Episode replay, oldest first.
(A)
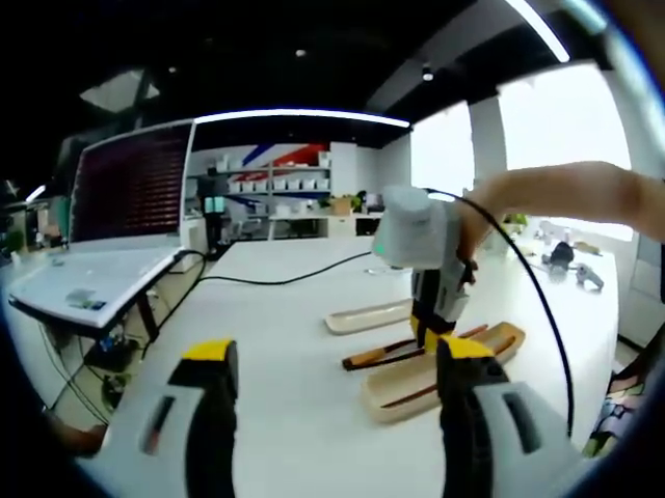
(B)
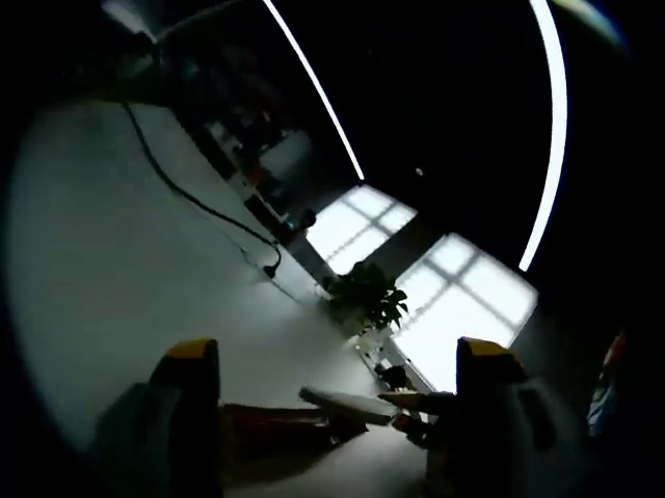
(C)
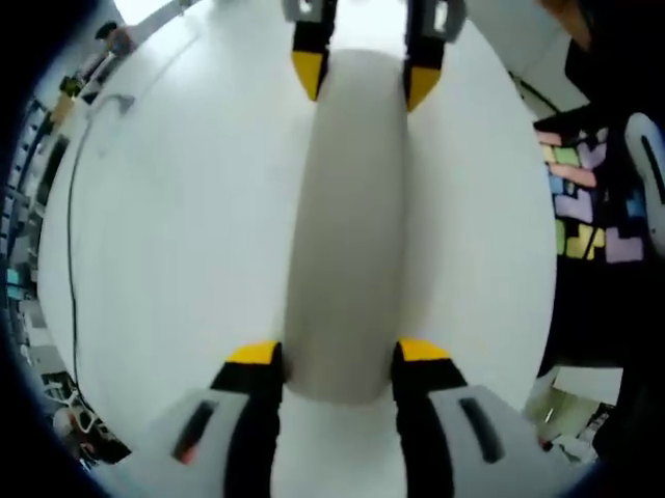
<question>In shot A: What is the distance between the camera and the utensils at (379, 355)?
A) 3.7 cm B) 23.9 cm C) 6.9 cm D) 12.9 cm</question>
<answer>B</answer>
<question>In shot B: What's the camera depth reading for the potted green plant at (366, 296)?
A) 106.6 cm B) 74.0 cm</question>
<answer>A</answer>
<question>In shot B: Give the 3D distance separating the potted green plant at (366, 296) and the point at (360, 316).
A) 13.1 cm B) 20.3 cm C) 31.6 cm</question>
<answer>A</answer>
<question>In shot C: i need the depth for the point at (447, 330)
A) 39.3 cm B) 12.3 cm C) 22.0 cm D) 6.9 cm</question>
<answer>B</answer>
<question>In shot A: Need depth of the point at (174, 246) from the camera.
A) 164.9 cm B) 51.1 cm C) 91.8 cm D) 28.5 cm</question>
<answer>D</answer>
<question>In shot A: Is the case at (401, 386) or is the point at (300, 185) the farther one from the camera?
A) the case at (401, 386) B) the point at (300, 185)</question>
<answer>B</answer>
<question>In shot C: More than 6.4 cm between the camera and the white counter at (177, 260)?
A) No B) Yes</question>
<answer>B</answer>
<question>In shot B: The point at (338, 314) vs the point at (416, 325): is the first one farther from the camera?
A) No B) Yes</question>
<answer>A</answer>
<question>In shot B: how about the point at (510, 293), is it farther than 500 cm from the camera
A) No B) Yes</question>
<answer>A</answer>
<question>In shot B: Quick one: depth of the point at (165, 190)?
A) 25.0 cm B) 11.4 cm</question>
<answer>A</answer>
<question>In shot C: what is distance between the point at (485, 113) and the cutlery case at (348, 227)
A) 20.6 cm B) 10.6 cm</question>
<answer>A</answer>
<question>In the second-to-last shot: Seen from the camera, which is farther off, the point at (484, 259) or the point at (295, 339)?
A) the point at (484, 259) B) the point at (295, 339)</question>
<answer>A</answer>
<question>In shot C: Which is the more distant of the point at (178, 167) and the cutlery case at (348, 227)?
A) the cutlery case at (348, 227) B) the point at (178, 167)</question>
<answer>B</answer>
